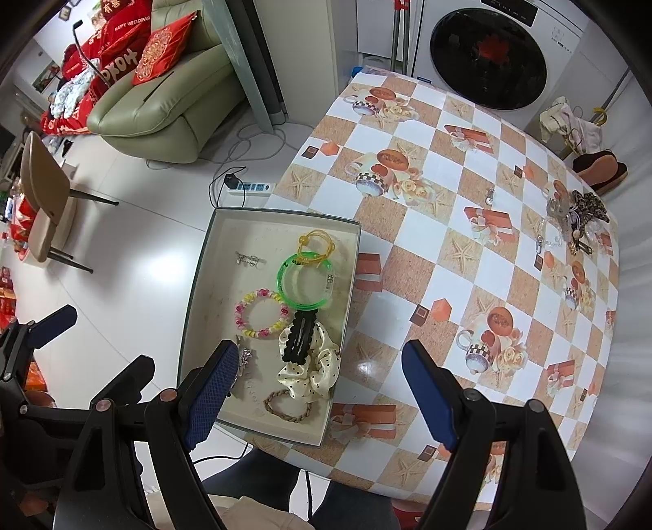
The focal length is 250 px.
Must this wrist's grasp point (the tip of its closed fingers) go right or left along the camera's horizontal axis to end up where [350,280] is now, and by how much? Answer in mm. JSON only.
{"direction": "right", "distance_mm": 39}

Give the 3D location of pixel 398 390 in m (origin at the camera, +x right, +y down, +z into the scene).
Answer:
(0.104, 0.149, 0.299)

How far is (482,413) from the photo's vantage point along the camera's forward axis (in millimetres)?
63

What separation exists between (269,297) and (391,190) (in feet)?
0.780

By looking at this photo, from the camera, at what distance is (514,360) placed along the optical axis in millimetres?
283

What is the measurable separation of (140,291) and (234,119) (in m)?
1.021

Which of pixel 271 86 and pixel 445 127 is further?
pixel 271 86

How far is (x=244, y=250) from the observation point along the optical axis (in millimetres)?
352

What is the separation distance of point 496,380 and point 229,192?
110.6 centimetres

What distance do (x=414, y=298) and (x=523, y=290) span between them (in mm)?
197

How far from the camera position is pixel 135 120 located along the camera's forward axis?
0.642 m

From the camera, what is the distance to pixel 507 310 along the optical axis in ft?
0.984

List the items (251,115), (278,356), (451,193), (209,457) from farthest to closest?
(251,115) → (209,457) → (451,193) → (278,356)

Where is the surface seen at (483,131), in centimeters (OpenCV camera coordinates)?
(32.2, -28.9, 35.5)

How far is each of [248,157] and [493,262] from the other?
1.097 meters

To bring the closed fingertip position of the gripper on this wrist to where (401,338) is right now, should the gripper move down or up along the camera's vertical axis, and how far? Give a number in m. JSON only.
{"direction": "down", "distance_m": 0.042}

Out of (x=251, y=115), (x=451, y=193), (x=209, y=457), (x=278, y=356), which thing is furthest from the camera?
(x=251, y=115)

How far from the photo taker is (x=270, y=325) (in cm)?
32.6

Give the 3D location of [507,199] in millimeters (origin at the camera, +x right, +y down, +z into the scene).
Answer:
(326, -137, 330)

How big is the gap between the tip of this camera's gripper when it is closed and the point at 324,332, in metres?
0.175

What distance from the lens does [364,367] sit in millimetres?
310

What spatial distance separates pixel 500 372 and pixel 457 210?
0.256 metres

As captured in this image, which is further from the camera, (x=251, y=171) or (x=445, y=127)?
(x=251, y=171)

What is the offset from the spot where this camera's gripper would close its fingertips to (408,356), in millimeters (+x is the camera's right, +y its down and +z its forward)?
(41, 1, -19)

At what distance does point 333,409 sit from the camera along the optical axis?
303mm

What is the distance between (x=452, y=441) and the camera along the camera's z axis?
6.0 centimetres
